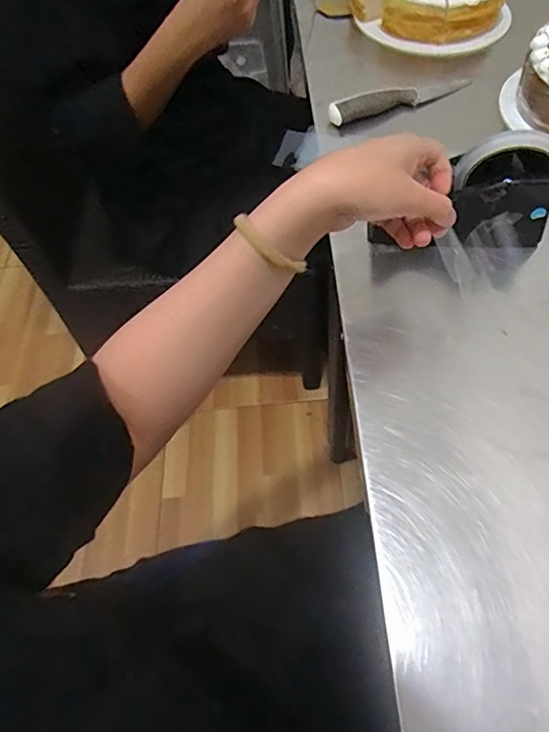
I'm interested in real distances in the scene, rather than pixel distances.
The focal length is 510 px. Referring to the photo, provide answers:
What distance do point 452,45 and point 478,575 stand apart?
60.3 centimetres

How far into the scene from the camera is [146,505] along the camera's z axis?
108.2 centimetres

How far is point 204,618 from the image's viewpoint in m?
0.45

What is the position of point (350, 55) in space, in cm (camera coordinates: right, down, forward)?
(10.6, -43.0, 65.6)

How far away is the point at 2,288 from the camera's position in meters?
1.41

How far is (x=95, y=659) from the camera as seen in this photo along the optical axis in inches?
16.88

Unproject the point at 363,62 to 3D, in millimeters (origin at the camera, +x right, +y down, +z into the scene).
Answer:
(124, -421, 657)

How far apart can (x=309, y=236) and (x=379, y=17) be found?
489mm

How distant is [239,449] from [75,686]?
2.412 ft

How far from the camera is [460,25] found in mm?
569

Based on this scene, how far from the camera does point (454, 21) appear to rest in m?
0.56

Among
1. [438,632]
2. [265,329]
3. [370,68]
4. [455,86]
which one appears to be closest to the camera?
[438,632]

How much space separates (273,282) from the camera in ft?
1.12

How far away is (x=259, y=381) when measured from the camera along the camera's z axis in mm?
1191

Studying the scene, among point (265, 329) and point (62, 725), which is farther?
point (265, 329)

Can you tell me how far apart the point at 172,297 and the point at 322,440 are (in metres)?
0.83

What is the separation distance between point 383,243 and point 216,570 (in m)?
0.34

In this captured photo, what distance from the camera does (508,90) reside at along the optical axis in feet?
1.76

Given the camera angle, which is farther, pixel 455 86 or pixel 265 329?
pixel 265 329

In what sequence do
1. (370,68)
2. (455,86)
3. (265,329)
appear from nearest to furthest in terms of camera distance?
(455,86) → (370,68) → (265,329)

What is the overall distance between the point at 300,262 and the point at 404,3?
1.492 ft

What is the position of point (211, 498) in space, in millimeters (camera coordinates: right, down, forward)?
(-124, 268, 1103)

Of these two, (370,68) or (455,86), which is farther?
(370,68)
